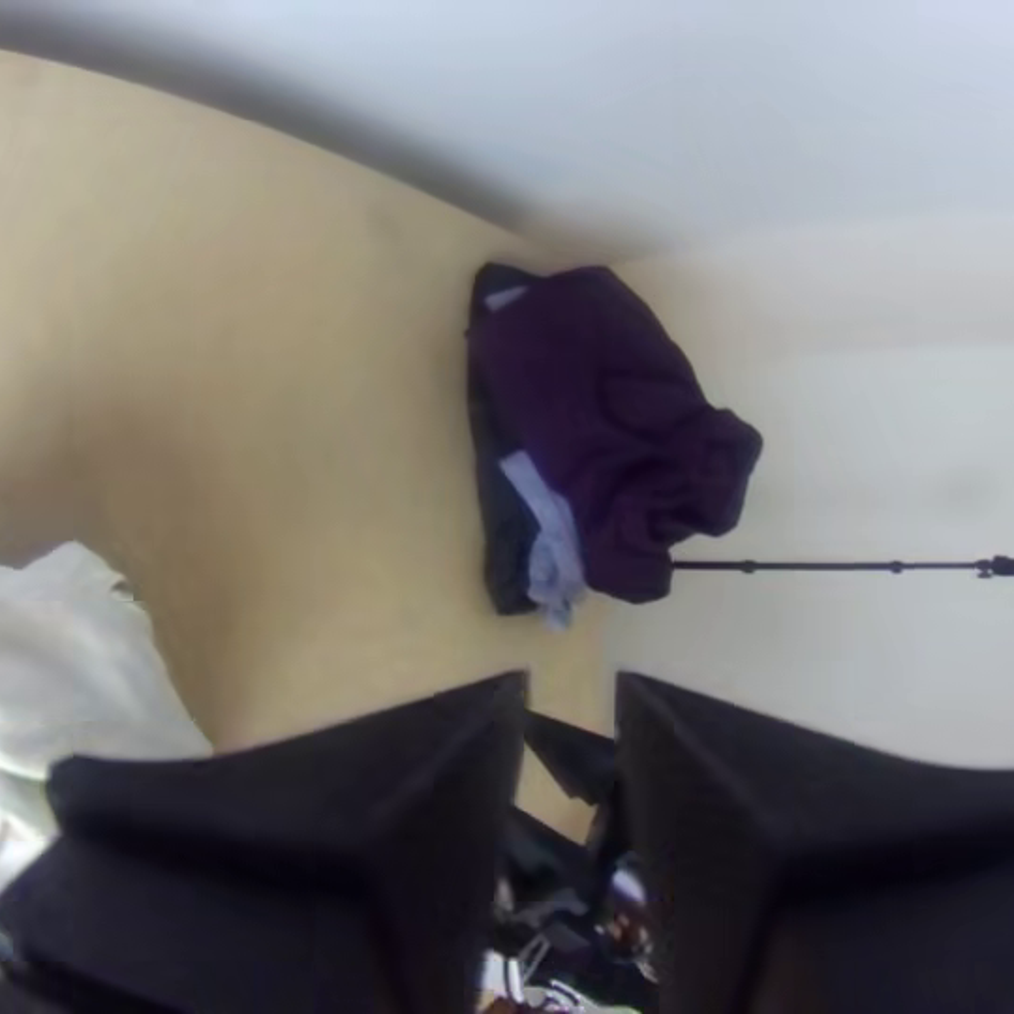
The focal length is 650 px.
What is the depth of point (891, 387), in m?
1.552
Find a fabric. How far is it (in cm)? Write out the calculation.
Pixel: (643, 451)
Opposite edges: (501, 312), (694, 532)
Apparent span = √((694 − 501)² + (532 − 312)²) = 293 px
Real span ≈ 24.8 cm
Depth = focal length × real span ÷ apparent span = 650 × 24.8 ÷ 293 = 55.0 cm
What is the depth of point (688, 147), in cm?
60.1
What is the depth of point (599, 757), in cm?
39.7
